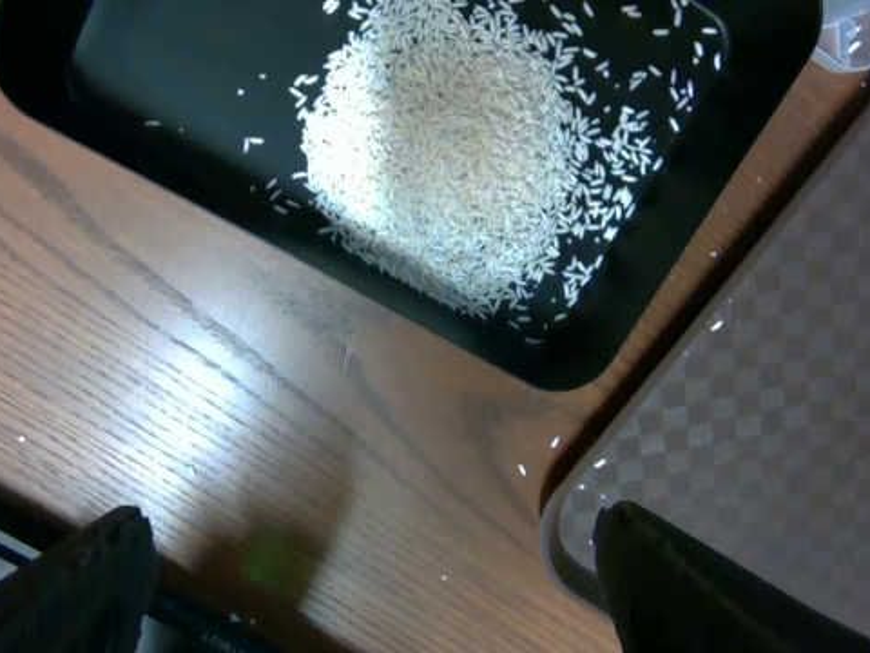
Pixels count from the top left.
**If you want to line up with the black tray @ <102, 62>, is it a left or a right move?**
left

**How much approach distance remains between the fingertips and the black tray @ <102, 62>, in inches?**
7.9 in

